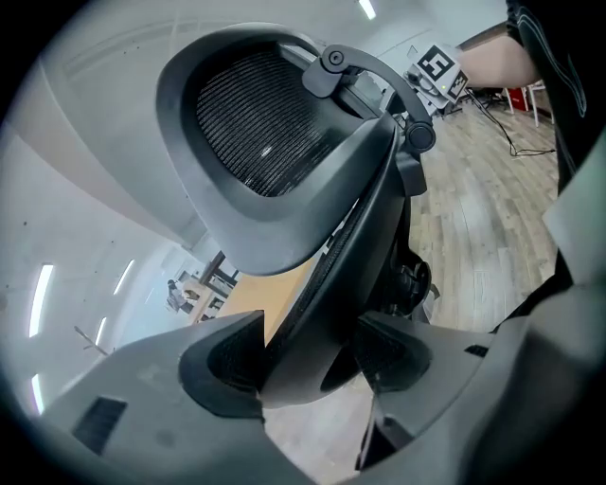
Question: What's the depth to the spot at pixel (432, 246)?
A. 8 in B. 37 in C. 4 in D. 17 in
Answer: B.

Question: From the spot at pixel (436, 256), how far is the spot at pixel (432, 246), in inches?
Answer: 4 in

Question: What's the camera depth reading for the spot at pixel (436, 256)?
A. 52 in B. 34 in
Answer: B.

